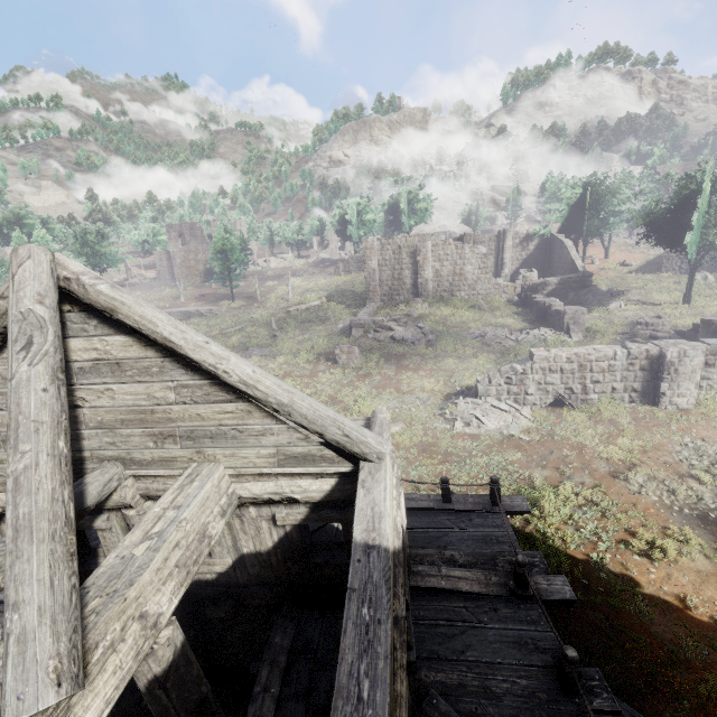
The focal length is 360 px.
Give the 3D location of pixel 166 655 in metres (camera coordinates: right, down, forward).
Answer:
(-2.04, 3.16, 3.81)

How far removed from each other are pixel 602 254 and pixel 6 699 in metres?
58.5

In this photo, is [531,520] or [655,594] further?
[531,520]

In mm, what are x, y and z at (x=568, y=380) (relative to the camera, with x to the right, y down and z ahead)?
(8839, 919, 15086)

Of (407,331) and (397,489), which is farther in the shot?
(407,331)

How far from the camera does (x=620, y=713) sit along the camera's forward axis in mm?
4707

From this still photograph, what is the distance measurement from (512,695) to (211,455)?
17.6ft

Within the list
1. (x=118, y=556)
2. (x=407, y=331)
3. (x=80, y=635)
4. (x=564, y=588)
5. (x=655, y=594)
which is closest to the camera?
(x=80, y=635)

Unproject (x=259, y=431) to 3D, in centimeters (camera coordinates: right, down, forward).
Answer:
(-143, 106, 518)

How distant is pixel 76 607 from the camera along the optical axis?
9.31 feet

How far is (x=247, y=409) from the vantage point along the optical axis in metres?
5.10

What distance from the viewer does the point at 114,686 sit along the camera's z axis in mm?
3086

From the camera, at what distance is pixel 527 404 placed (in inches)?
616

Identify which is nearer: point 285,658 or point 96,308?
point 96,308

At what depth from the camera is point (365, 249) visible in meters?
33.7

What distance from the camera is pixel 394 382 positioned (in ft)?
63.4

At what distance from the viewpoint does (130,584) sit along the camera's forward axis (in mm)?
3457

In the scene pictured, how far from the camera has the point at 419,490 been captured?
11758mm

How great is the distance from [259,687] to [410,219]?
6454 centimetres

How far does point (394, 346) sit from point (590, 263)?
3510 cm

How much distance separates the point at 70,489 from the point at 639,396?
60.2ft

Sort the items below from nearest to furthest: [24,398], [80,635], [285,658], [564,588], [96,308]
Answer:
[80,635], [24,398], [96,308], [285,658], [564,588]

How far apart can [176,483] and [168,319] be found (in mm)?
2256
